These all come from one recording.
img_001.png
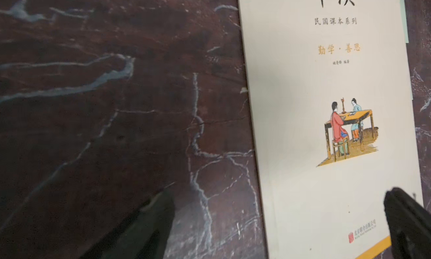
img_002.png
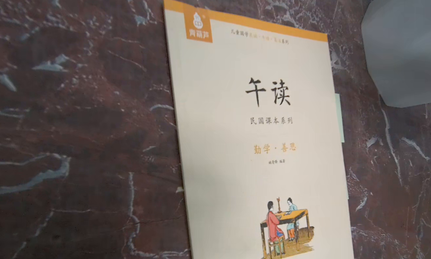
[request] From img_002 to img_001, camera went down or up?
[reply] down
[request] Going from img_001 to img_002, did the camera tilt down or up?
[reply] up
